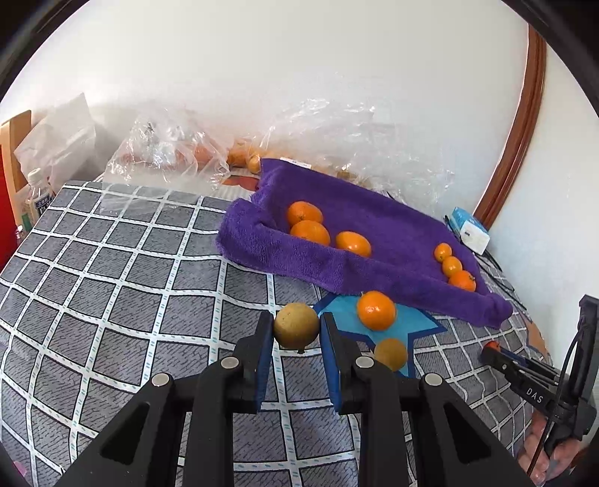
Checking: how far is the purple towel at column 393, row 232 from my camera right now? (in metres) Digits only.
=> 0.341
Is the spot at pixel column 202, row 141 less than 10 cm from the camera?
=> No.
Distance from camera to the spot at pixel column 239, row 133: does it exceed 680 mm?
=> No.
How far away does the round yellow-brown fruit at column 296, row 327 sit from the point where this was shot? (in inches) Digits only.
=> 4.1
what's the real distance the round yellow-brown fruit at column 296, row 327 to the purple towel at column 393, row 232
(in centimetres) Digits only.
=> 29.2
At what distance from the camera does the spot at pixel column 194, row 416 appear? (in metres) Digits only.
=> 0.049
